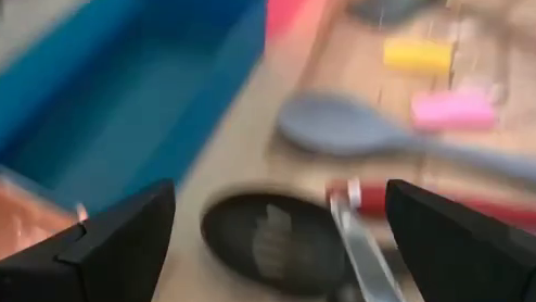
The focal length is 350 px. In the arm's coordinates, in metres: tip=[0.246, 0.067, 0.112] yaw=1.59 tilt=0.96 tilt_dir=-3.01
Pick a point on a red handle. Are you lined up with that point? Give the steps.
Red handle: at (524, 217)
Going straight down, the gripper lands at: (297, 274)
Offset right in the picture ~ 0.131 m
Offset up in the picture ~ 0.026 m
Picture right, in the arm's axes = (cos(yaw), sin(yaw)) = (cos(1.59), sin(1.59)) = (-0.019, 1.000)
Picture up, in the arm's axes = (-sin(yaw), cos(yaw)) = (-1.000, -0.019)
Move = offset right * picture right + offset up * picture up = 0.131 * (-0.019, 1.000) + 0.026 * (-1.000, -0.019) = (-0.028, 0.131) m
New position = tip + move = (0.246, 0.067) + (-0.028, 0.131) = (0.218, 0.198) m
Distance to move = sqrt((-0.028)**2 + 0.131**2) = 0.134 m
Lined up (within 0.02 m)? 0.134 >= 0.02, so no
